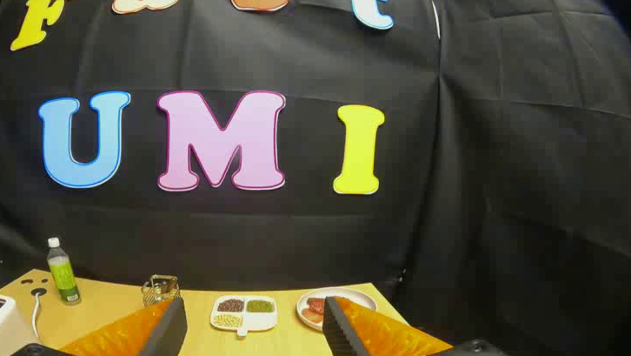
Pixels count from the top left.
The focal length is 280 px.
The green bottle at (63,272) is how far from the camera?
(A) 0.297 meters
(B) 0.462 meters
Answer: (B)
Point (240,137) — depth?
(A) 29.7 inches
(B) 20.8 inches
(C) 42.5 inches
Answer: (A)
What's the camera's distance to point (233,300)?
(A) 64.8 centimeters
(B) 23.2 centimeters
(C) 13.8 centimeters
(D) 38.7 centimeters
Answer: (A)
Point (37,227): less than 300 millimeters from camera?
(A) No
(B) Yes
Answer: (A)
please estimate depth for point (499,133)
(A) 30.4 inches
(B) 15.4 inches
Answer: (A)
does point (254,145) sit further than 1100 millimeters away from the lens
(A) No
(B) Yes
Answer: (A)
